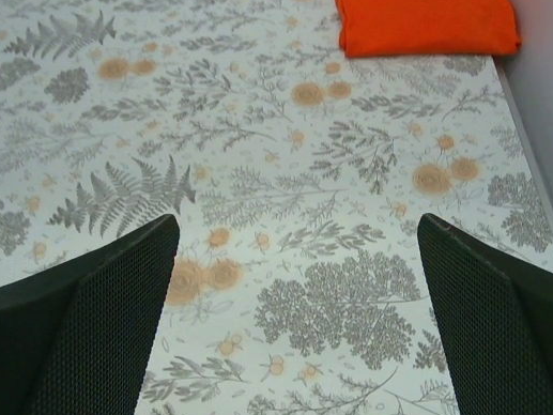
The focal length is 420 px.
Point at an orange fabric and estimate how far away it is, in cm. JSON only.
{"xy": [436, 3], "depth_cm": 56.3}
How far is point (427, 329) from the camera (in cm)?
37.6
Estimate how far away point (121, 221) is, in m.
0.438
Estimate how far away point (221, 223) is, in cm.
43.5
